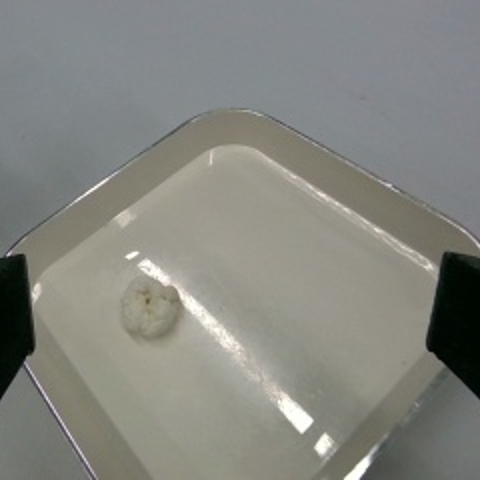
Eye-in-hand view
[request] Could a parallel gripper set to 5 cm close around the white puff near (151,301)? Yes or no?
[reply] Yes.
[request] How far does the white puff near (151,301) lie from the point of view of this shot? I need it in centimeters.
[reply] 17 cm.
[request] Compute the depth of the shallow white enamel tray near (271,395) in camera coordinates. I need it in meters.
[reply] 0.15 m.
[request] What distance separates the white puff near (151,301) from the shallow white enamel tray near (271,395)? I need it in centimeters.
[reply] 6 cm.
